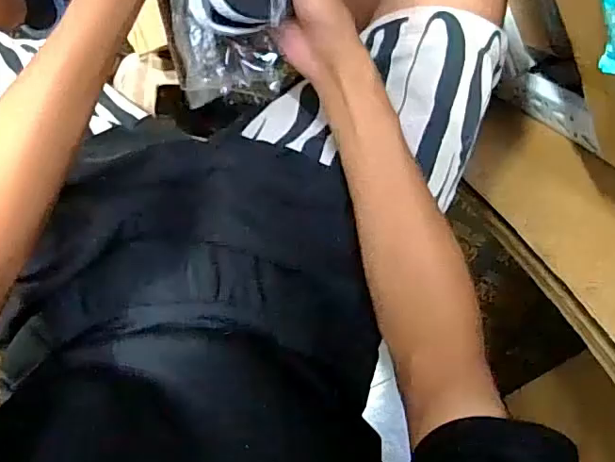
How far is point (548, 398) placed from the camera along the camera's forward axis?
1357 mm

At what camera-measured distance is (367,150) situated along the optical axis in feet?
1.414

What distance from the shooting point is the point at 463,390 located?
0.387 m

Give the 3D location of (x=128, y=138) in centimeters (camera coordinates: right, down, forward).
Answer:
(-15.9, -8.2, 49.7)

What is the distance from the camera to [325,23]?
1.330 feet

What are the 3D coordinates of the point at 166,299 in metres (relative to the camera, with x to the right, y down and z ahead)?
(-0.115, 0.057, 0.467)

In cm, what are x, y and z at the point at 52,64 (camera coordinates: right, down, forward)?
(-15.2, -10.1, 31.7)

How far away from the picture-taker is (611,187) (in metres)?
0.548

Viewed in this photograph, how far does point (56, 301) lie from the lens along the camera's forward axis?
0.453 meters

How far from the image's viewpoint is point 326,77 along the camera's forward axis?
427mm

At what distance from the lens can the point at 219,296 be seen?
479 mm

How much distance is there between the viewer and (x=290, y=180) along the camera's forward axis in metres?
0.507
